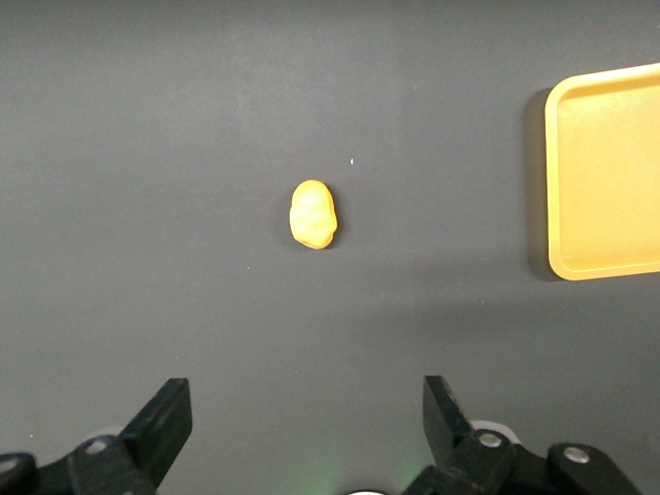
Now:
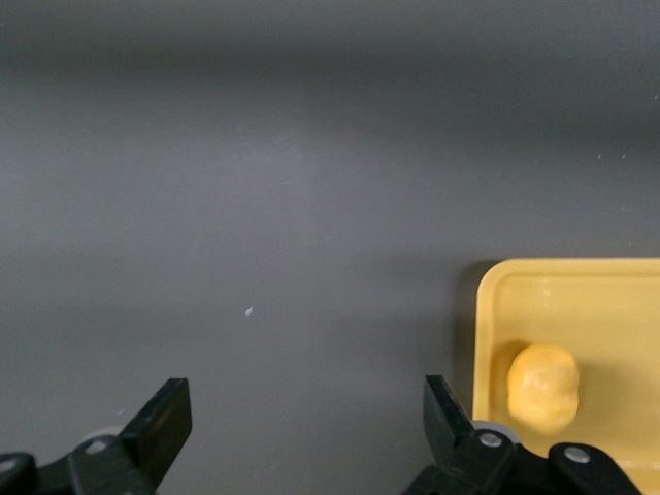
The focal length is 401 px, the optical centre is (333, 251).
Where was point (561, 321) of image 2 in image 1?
[612, 131]
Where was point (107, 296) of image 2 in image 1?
[229, 166]
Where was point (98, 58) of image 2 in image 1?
out of view
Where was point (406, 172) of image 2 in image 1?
[476, 21]
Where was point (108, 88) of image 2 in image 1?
out of view
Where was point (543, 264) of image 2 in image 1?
[597, 78]
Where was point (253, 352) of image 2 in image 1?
[358, 196]
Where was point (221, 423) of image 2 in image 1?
[335, 263]
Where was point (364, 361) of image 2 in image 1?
[452, 190]
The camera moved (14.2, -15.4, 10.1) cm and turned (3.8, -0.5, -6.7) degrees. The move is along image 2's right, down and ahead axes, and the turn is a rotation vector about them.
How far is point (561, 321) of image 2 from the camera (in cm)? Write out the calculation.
Same point in image 1: (612, 131)
Lens distortion: small
With the camera's turn undone = (612, 131) rotated by (-3.8, 0.5, 6.7) degrees = (624, 192)
Parallax in y = 192 - 321 = -129 px
Pixels from centre = 192 - 251 = -59 px
Depth = (focal length * move down - pixels from centre * move ahead) / parallax = (401 * (-15.4) - (-59) * 10.1) / (-129) = (-6175.4 - (-595.9)) / (-129) = -5579.5 / (-129) = 43.3 cm
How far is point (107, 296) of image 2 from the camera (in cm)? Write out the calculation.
Same point in image 1: (229, 166)
Lens distortion: small
With the camera's turn undone = (229, 166) rotated by (-3.8, 0.5, 6.7) degrees = (243, 182)
Parallax in x = 243 - 107 = 136 px
Pixels from centre = 243 - 333 = -90 px
Depth = (focal length * move right - pixels from centre * move ahead) / parallax = (401 * 14.2 - (-90) * 10.1) / 136 = (5694.2 - (-909)) / 136 = 6603.2 / 136 = 48.6 cm
